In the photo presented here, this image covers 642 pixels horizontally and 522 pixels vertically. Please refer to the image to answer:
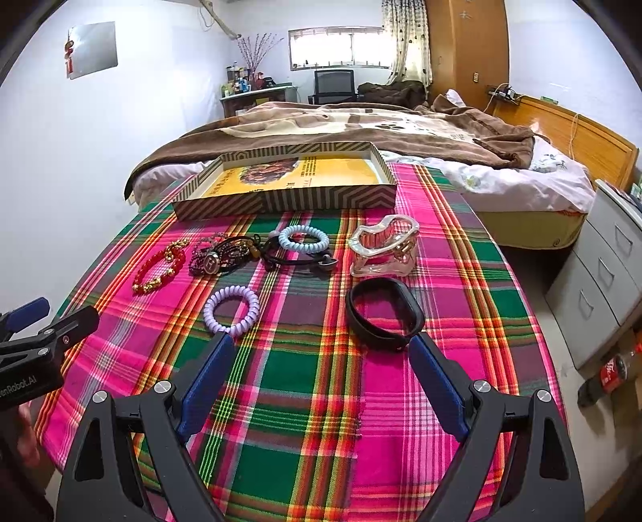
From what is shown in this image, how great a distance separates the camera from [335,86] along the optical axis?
2.102 metres

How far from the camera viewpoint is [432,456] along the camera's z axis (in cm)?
10.6

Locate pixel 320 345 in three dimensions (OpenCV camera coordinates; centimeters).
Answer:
(0.1, 5.5, 17.5)

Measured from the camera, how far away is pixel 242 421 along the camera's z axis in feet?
0.436

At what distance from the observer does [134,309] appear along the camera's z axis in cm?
20.7

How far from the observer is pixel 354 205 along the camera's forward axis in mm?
313

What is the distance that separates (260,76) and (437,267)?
9.693 feet

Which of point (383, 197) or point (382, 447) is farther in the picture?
point (383, 197)

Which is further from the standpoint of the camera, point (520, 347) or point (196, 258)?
point (196, 258)

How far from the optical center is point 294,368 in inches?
6.40

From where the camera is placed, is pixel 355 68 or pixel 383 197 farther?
pixel 355 68

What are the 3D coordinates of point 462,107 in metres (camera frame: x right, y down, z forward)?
(1.059, -1.196, 1.304)

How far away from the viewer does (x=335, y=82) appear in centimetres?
208.0

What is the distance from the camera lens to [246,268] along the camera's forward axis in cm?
24.5

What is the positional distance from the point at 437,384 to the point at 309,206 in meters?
0.274

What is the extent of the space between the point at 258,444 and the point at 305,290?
13.4cm

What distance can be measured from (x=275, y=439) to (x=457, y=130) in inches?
61.14

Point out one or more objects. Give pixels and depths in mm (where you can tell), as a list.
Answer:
- black band [383,313]
- purple coil hair tie [232,310]
- striped box [289,198]: 307 mm
